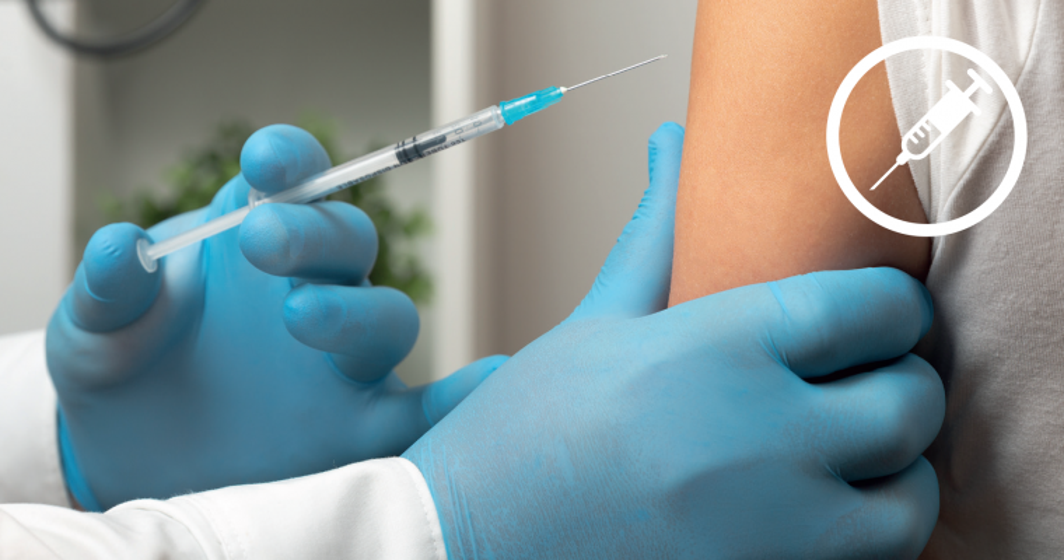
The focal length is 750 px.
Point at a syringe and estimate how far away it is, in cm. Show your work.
Pixel: (373, 164)
Edge pixels: (137, 252), (662, 55)
Span in pixels = √((662 − 137)² + (252 − 55)²) = 561 px
Physical span ≈ 14.0 cm
Distance from the camera = focal length × physical span / span in pixels = 750 × 14.0 / 561 = 18.7 cm
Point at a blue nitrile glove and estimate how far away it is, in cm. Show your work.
Pixel: (240, 349)
Edge pixels: (63, 408), (403, 294)
Span in pixels = √((403 − 63)² + (408 − 294)²) = 359 px
Physical span ≈ 10.2 cm
Distance from the camera = focal length × physical span / span in pixels = 750 × 10.2 / 359 = 21.3 cm
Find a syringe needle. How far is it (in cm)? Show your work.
Pixel: (613, 73)
Edge pixels: (562, 90), (668, 55)
Span in pixels = √((668 − 562)² + (90 − 55)²) = 112 px
Physical span ≈ 2.4 cm
Distance from the camera = focal length × physical span / span in pixels = 750 × 2.4 / 112 = 16.1 cm
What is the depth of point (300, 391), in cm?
21.2
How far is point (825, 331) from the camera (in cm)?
14.2
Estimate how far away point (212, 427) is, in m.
0.214
